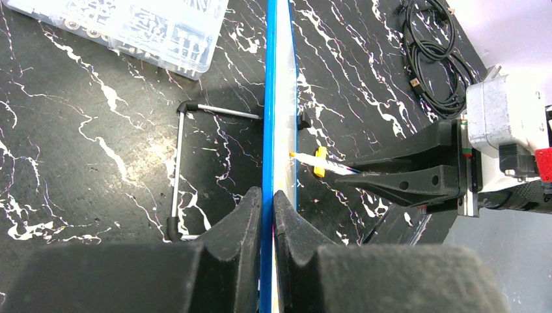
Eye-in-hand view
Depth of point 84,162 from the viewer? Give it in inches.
10.8 inches
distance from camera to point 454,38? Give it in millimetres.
593 millimetres
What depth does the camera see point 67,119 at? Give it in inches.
10.8 inches
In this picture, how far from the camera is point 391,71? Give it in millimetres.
507 millimetres
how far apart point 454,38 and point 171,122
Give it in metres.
0.614 metres
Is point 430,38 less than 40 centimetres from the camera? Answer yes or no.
No
